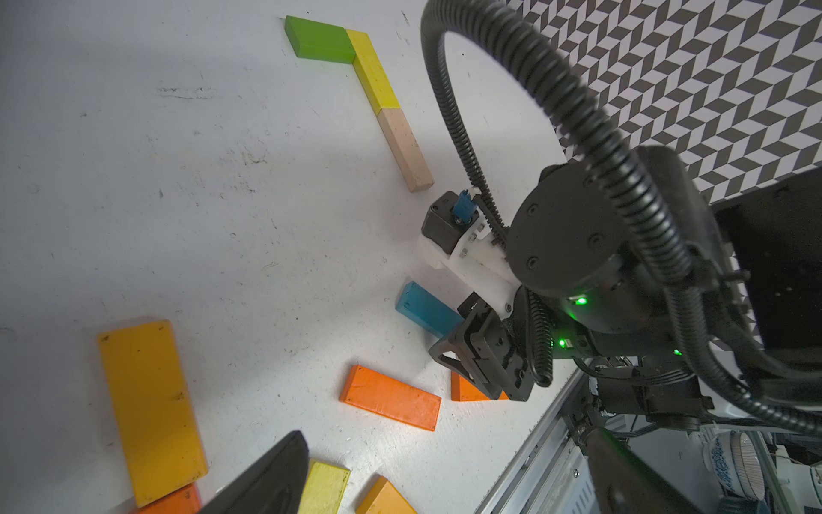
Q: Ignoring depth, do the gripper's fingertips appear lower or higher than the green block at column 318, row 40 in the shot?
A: lower
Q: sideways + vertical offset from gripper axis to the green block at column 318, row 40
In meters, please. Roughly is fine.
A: 0.12 meters left, 0.15 meters up
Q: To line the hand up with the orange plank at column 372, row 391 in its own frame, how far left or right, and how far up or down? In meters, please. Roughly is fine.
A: 0.05 meters left, 0.10 meters down
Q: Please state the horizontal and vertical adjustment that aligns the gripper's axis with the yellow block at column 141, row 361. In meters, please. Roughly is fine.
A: 0.17 meters left, 0.03 meters down
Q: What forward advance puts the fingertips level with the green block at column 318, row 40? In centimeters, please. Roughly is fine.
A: 30 centimeters
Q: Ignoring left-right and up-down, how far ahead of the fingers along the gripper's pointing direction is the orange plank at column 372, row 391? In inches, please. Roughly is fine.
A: 4 inches
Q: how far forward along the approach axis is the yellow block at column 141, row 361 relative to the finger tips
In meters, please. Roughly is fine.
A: 0.06 meters
